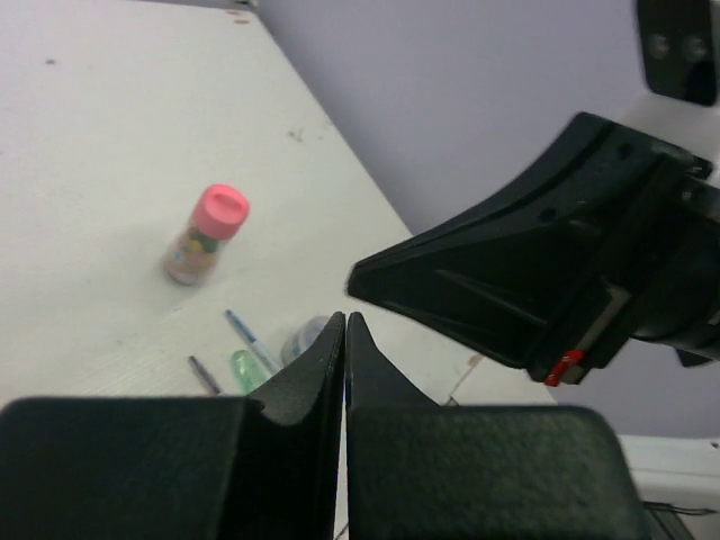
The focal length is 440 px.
The range from the camera to point column 493, row 84 is 61.6 cm.
From the lens, point column 30, row 195 is about 40.6 cm away.
Point column 518, row 152 sits 62.8 cm from the camera.
Seen from the camera, of point column 386, row 215 and point column 637, row 150 the further one is point column 386, row 215.
The nearer to the camera, of point column 458, row 123 and point column 245, row 252, is point column 245, row 252.
From point column 386, row 215 to point column 30, row 195 it is 46.3 cm.
The 3D distance between point column 493, row 84 and point column 637, row 150 comes to 52.8 cm.
